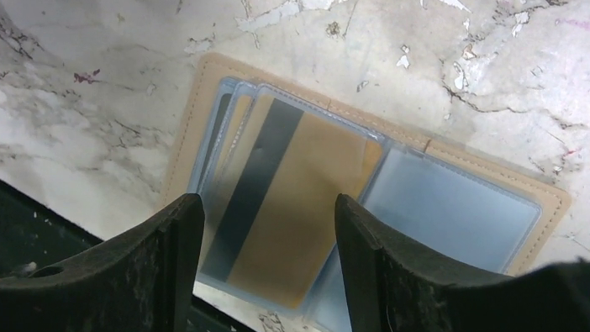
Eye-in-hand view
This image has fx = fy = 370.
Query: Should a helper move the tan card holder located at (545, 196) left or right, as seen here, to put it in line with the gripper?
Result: left
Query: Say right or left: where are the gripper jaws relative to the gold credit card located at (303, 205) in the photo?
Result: left
